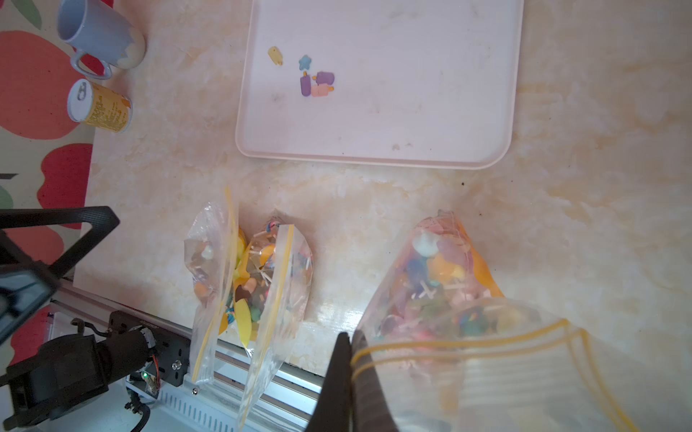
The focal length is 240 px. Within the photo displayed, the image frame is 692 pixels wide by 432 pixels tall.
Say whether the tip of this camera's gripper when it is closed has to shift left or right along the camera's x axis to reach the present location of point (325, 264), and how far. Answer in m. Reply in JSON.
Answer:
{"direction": "left", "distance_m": 0.032}

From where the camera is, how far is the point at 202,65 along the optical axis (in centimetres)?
43.9

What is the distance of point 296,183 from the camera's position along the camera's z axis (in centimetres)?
36.0

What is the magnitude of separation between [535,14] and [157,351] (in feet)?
2.310

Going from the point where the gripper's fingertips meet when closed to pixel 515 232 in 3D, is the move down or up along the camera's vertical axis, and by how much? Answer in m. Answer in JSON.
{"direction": "up", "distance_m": 0.026}

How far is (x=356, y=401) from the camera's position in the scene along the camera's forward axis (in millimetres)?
65

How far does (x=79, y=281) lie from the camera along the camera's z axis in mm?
510

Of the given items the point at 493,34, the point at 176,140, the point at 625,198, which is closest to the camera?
the point at 625,198

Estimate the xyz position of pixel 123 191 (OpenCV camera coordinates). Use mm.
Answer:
(-449, -31, 484)

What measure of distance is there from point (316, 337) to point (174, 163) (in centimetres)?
38.3

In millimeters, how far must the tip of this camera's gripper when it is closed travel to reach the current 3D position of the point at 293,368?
302

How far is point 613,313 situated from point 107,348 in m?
0.647

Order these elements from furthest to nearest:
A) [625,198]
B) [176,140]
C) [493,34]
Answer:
[176,140], [493,34], [625,198]

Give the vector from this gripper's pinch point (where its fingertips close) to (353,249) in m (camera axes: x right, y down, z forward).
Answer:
(0.007, 0.000, 0.230)

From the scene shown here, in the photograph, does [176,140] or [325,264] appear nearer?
[325,264]

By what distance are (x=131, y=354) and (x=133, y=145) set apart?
1.177 feet

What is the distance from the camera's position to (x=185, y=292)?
41.2cm

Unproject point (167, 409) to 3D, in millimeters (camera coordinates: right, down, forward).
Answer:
(-300, 313, 404)

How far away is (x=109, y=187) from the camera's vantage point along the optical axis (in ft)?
1.638

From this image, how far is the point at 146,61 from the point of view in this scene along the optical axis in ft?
1.607

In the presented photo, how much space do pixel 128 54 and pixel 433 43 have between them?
56.4cm

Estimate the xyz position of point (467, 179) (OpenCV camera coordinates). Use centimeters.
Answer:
(14.2, -3.2, 28.7)

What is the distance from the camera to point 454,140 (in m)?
0.292

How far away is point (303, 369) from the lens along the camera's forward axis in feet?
1.092

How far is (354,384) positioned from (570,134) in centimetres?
32.6

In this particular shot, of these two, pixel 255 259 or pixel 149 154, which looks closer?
pixel 255 259
